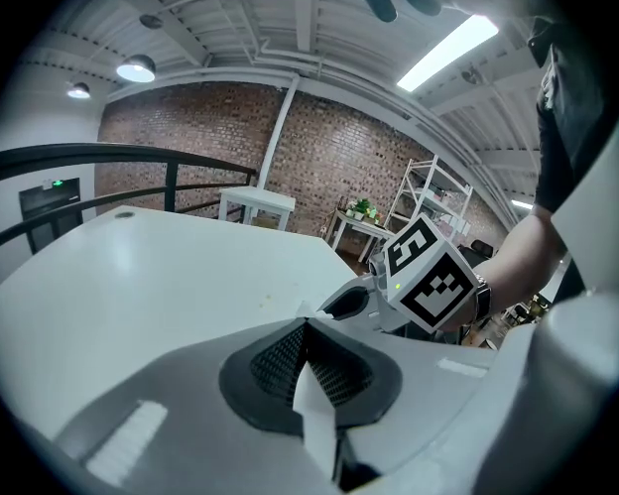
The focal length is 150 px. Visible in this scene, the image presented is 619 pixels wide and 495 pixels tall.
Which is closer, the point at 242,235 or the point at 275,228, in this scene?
the point at 242,235

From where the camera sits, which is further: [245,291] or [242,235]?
[242,235]

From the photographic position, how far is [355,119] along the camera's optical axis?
5.822 ft

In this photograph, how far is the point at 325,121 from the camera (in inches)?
70.59

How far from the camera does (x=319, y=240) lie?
0.60 metres

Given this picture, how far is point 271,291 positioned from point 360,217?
1.75m

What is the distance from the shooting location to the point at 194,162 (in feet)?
2.62

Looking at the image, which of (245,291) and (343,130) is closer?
(245,291)

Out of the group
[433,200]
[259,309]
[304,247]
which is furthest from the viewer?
[433,200]

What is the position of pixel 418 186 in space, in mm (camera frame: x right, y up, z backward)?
(1876, 1045, -2157)

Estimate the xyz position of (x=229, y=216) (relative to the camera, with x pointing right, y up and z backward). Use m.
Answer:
(-1.275, 0.492, -2.205)

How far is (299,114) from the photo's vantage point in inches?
68.48

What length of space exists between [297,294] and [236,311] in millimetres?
114

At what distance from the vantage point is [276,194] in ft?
5.12

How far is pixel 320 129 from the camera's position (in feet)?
6.04

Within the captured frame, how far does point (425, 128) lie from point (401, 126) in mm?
481

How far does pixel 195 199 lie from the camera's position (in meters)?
2.13

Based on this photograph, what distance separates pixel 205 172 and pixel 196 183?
250 mm

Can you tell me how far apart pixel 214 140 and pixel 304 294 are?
8.961ft

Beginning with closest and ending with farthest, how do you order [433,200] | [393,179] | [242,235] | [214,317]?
1. [214,317]
2. [242,235]
3. [433,200]
4. [393,179]

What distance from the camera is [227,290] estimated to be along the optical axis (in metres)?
0.22

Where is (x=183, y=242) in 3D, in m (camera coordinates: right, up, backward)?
(-0.289, 0.011, -0.283)

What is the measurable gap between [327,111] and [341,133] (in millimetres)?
391
